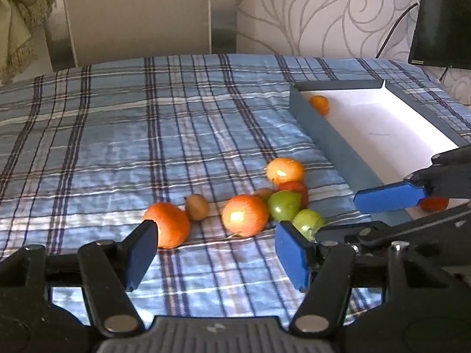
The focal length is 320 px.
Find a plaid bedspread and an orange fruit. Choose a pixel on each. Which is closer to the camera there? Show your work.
Plaid bedspread: at (62, 162), depth ≈ 36.2 cm
Orange fruit: at (171, 219), depth ≈ 25.6 cm
Compare the depths: 25.6 < 36.2
Closer to the camera: orange fruit
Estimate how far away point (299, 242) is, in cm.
11.2
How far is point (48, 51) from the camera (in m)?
0.58
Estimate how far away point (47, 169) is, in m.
0.35
